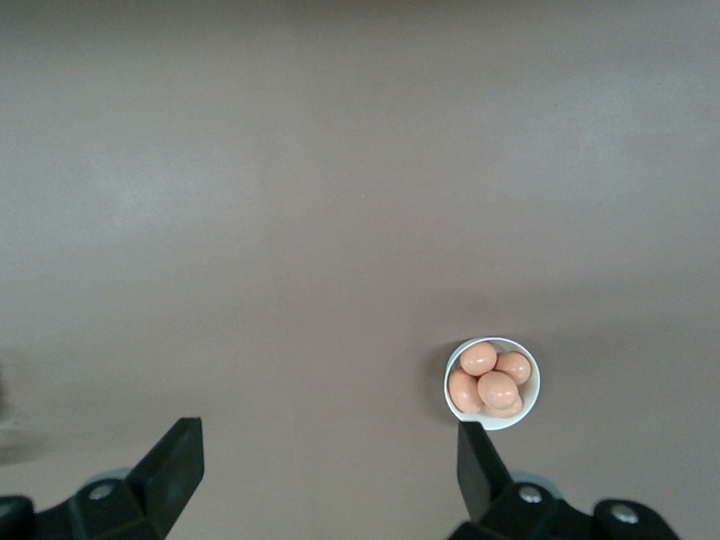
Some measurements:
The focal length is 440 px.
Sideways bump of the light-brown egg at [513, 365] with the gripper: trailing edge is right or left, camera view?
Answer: left
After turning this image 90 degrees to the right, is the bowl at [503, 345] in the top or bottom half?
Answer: bottom
